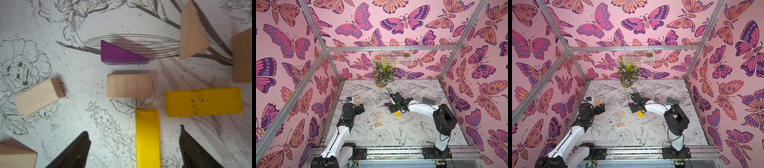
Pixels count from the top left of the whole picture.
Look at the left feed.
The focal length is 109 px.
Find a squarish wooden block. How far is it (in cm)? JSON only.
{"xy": [128, 85], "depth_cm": 14.4}
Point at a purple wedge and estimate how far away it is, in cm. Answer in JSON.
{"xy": [117, 54], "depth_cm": 13.2}
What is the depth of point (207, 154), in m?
0.068
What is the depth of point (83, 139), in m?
0.086
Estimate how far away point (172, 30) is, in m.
0.160
